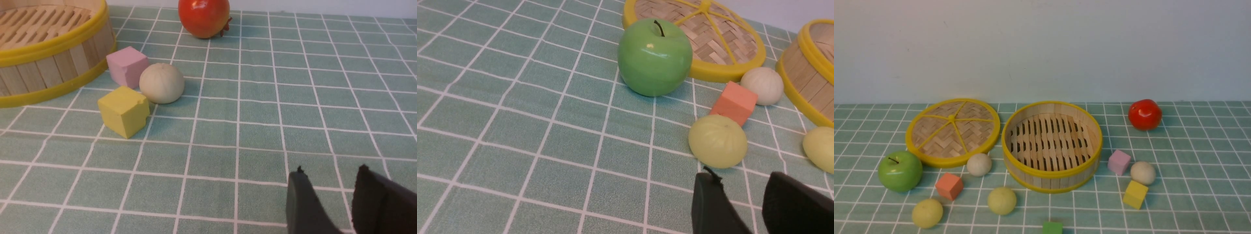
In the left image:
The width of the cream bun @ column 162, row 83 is 5.2 centimetres.
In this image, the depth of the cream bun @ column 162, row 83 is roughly 33.2 centimetres.
